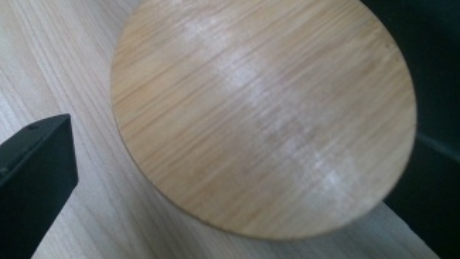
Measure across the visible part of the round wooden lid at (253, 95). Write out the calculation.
Real span ≈ 6.5 cm
Endpoints: (123, 30), (402, 169)
Span in the image = √((402 - 123)² + (169 - 30)²) = 312 px
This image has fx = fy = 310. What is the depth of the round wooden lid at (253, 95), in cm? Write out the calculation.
Depth = focal length · real span / span in the image = 310 · 6.5 / 312 = 6.5 cm
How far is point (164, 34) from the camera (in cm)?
6.9
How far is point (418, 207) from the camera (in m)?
0.072
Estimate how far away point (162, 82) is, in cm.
6.5
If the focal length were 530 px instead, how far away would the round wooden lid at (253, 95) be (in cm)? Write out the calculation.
Depth = focal length · real span / span in the image = 530 · 6.5 / 312 = 11.0 cm
